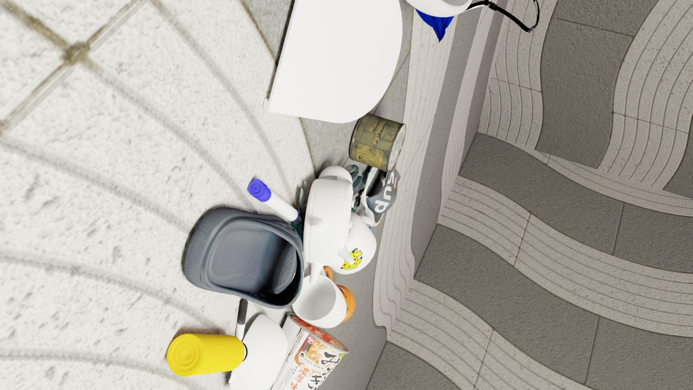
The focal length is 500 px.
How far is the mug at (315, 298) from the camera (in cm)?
87.5
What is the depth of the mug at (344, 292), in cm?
97.1
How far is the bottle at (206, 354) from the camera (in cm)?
58.0
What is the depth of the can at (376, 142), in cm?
87.6
